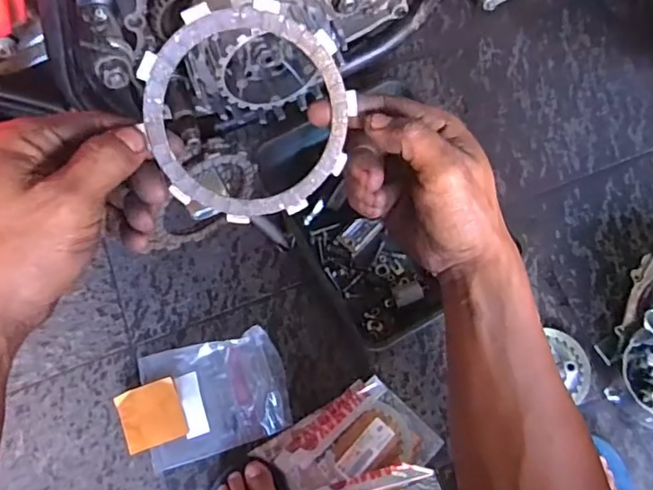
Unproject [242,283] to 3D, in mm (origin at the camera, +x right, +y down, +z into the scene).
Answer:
(-119, 56, 798)

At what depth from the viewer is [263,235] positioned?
82.1cm

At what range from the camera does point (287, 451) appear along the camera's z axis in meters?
0.704

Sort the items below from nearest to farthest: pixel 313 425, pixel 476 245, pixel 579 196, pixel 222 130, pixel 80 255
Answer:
pixel 80 255 → pixel 476 245 → pixel 222 130 → pixel 313 425 → pixel 579 196

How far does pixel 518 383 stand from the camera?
1.107 ft

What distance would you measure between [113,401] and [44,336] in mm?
153

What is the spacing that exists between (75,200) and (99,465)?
587 mm

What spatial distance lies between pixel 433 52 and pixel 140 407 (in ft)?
2.301

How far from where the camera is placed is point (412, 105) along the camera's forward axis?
1.120ft

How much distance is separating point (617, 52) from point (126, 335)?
861 mm

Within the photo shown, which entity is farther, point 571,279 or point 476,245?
point 571,279

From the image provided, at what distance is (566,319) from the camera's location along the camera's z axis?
73.2 centimetres

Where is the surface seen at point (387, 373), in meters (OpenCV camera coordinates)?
(0.083, 0.176, 0.738)

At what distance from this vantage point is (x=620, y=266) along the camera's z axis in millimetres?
751

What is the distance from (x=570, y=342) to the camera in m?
0.712

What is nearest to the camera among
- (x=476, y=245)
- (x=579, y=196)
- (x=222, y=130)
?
(x=476, y=245)

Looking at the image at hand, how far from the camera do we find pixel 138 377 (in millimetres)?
759

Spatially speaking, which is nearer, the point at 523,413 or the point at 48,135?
the point at 48,135

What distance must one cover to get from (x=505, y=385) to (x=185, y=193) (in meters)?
0.229

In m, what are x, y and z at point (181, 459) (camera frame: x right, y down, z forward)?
(-0.188, 0.282, 0.718)

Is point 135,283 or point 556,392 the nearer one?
point 556,392

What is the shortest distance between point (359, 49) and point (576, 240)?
1.418 feet

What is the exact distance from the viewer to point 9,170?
26.6cm
